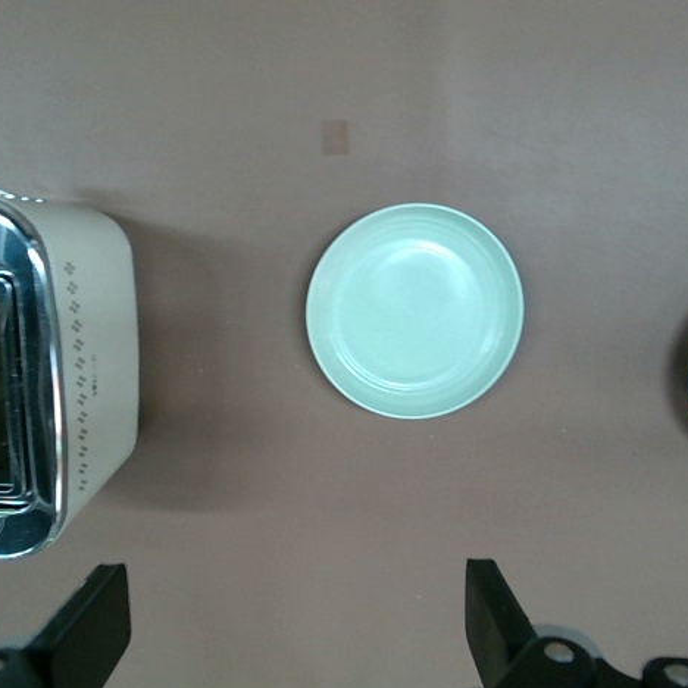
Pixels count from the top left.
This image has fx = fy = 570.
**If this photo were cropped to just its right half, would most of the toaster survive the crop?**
No.

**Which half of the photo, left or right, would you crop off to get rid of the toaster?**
Left.

